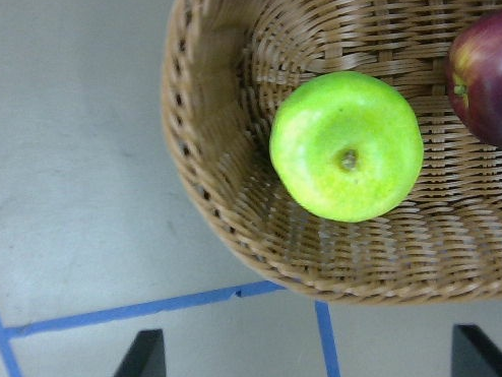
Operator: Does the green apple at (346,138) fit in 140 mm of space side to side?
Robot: yes
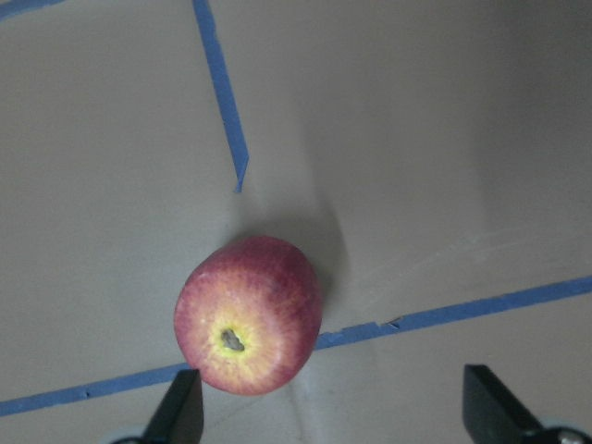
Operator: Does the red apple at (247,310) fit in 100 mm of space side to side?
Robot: yes
